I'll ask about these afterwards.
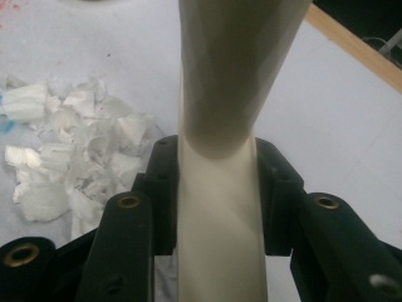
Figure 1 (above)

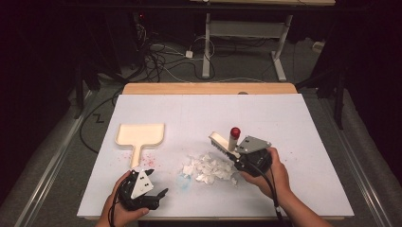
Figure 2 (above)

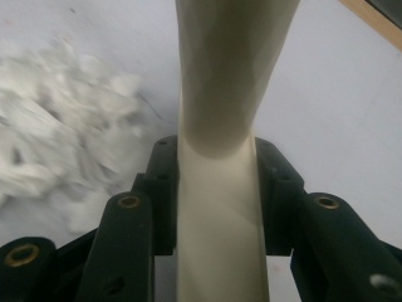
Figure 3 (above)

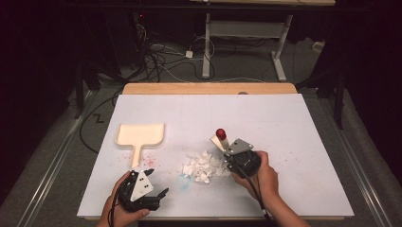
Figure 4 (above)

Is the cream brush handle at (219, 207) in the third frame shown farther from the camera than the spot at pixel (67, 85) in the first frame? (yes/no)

no

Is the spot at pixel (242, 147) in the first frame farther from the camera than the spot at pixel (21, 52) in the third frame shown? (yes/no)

no

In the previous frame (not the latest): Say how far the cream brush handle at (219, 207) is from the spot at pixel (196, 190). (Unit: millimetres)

9 millimetres

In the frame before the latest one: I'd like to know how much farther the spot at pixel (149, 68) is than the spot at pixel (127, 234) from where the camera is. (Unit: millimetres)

137 millimetres

